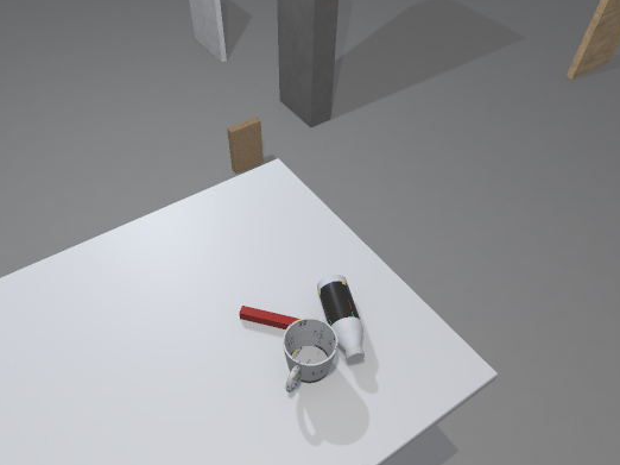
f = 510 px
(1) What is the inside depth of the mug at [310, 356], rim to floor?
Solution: 0.071m
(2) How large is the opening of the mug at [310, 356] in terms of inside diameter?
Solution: 0.080m
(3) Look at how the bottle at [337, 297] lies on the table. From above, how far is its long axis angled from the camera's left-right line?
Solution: 77°
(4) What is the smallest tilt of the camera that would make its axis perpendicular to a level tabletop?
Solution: 43°
